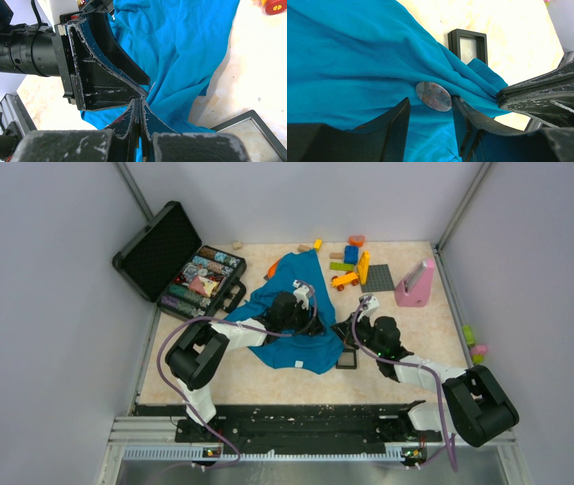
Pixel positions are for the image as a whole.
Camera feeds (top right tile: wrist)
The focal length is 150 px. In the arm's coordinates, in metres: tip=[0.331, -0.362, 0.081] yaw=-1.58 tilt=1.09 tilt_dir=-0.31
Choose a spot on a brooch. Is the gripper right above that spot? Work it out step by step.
Brooch: pixel (434, 96)
Spot straight below the gripper: (432, 100)
Error right in the picture: about 0.000 m
Error up in the picture: about 0.003 m
Picture right, in the arm's axes = (cos(yaw), sin(yaw)) = (cos(-1.58), sin(-1.58)) = (-0.009, -1.000)
Picture up, in the arm's axes = (-sin(yaw), cos(yaw)) = (1.000, -0.009)
Move = error right * picture right + error up * picture up = 0.000 * (-0.009, -1.000) + 0.003 * (1.000, -0.009) = (0.003, 0.000) m
New position = tip + move = (0.331, -0.362) + (0.003, 0.000) = (0.334, -0.362) m
Length of the move = sqrt(0.003^2 + 0.000^2) = 0.003 m
Lined up (within 0.02 m)? 0.003 < 0.02, so yes
